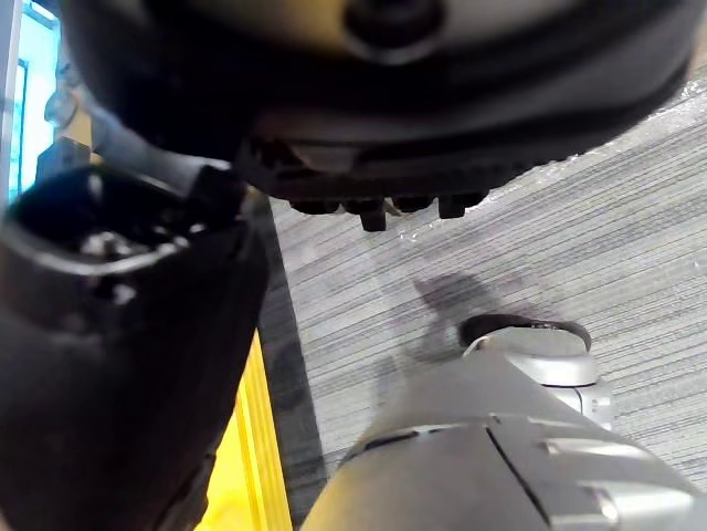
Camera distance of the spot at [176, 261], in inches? ~1.9 in
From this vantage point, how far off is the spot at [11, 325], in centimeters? ~3.8 cm
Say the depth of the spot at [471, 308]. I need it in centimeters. ~60.2 cm
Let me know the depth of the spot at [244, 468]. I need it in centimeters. ~49.3 cm
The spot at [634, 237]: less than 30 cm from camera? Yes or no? no
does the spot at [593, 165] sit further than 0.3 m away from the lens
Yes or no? yes
